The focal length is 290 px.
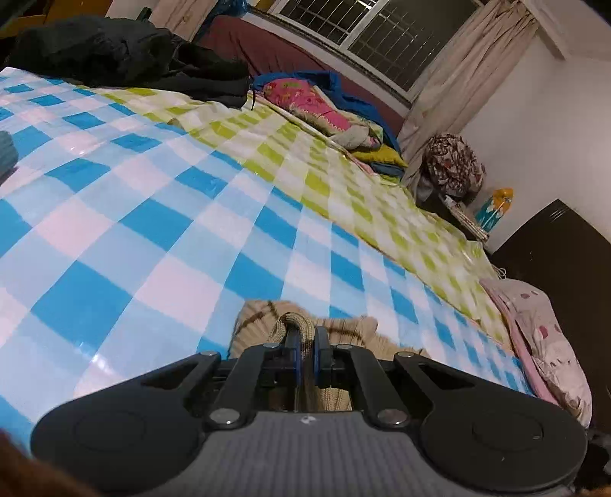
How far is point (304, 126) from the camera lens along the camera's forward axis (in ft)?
3.116

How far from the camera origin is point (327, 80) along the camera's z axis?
1.516 metres

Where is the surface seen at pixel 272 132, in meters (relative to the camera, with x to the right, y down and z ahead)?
(-0.093, -0.334, 0.666)

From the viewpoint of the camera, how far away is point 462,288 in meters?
0.704

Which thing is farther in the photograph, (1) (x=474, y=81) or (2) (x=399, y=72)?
(2) (x=399, y=72)

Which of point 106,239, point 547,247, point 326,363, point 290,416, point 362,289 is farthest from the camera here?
point 547,247

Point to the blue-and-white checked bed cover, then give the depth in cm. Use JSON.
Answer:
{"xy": [152, 213], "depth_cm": 23.5}

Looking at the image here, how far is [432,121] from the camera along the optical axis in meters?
1.731

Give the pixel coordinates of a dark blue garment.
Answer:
(5,152)

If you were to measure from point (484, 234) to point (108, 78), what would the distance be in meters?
1.770

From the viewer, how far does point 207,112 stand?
503 mm

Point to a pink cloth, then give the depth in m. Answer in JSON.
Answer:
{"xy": [542, 328], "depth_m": 0.684}

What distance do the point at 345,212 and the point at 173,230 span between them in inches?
14.13

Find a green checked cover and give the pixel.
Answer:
(343, 168)

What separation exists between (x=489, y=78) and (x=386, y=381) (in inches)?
100.16

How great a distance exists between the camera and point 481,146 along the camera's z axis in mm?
1871

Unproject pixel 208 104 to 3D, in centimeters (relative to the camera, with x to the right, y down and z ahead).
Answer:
(-22.6, -35.8, 54.1)

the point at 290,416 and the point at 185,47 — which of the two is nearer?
the point at 290,416

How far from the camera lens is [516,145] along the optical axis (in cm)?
158.4

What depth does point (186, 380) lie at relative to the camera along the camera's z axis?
0.073 meters

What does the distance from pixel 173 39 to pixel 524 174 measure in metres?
2.064
